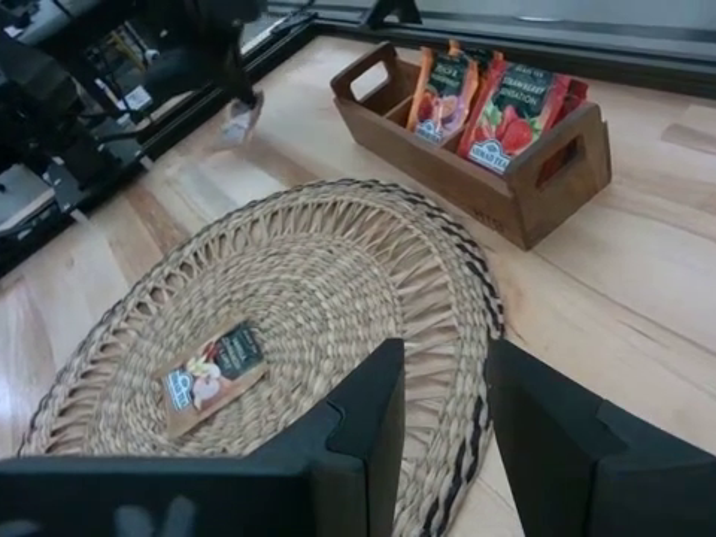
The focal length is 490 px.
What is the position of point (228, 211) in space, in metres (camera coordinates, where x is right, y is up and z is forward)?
(-0.128, 0.058, 0.499)

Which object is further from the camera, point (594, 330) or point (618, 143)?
point (618, 143)

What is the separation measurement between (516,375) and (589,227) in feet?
0.769

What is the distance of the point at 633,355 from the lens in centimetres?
22.3

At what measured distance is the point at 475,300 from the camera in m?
0.282

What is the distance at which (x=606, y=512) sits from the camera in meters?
0.054

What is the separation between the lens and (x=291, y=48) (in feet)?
2.360

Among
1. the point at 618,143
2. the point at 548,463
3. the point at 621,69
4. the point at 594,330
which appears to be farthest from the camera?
the point at 621,69

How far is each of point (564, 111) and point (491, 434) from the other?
18.2 cm

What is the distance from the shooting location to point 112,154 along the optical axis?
669 mm

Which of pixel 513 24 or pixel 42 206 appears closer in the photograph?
pixel 513 24

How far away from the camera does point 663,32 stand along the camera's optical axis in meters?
0.355

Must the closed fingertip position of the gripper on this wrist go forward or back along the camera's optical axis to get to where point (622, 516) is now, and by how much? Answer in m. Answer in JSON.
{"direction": "back", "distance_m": 0.057}

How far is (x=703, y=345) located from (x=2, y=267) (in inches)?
29.19

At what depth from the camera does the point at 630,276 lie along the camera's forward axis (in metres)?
0.250

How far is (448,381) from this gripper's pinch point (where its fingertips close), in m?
0.156

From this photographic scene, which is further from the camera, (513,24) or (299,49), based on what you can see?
(299,49)

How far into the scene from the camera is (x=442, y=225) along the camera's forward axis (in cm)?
33.7

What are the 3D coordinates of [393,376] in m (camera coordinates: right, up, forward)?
(0.006, -0.019, 0.085)

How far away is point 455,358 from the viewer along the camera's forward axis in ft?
0.860

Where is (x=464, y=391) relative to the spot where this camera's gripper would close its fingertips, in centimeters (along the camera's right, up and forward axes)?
(3.5, -4.5, 13.9)

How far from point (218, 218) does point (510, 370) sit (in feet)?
1.469

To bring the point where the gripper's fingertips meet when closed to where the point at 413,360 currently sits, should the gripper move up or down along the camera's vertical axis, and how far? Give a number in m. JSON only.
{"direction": "down", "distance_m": 0.033}

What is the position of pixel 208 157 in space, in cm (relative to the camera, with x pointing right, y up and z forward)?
(-18.3, 13.7, 61.4)

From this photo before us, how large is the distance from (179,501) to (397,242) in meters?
0.314

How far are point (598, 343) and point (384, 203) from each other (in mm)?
200

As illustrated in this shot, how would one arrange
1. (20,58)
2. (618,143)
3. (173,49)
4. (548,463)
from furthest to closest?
(20,58) → (173,49) → (618,143) → (548,463)
